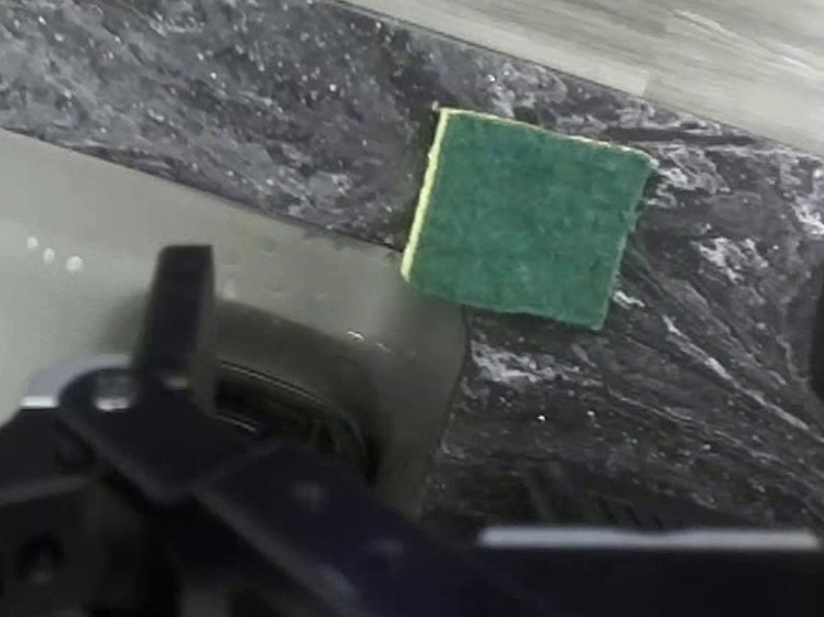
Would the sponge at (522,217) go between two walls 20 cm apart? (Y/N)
Y
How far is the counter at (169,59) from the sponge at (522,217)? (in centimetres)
14.5
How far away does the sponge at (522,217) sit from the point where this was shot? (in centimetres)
41.8
